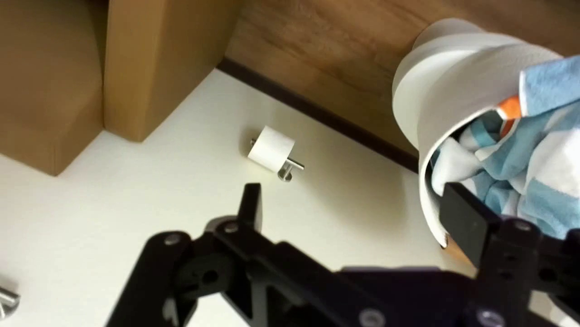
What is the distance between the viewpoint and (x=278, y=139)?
3.291ft

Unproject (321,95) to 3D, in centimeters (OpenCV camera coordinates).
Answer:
(13.1, -29.9, 143.0)

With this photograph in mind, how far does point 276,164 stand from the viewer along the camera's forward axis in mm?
1004

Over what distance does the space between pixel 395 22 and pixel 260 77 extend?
1.868 feet

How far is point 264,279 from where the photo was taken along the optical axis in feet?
0.301

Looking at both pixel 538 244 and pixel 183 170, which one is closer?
pixel 538 244

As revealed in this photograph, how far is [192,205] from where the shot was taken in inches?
34.26

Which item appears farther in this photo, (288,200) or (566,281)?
(288,200)

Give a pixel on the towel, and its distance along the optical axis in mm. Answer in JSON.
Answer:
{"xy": [555, 154], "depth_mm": 474}

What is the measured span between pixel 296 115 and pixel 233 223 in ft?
4.143

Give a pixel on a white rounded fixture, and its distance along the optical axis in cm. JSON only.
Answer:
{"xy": [407, 86], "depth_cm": 86.2}

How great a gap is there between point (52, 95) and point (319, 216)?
2.467ft

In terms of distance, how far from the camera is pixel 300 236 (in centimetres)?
96.3

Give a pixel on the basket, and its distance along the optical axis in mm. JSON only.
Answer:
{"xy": [471, 86], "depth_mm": 621}

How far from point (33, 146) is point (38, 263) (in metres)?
0.235

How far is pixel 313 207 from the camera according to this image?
3.486 feet

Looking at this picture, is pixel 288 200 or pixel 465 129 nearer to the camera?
pixel 465 129

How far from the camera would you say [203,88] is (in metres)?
1.200

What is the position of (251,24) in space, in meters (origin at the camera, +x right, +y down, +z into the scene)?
(-0.156, -0.548, 1.299)

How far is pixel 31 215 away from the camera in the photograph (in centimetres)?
68.6
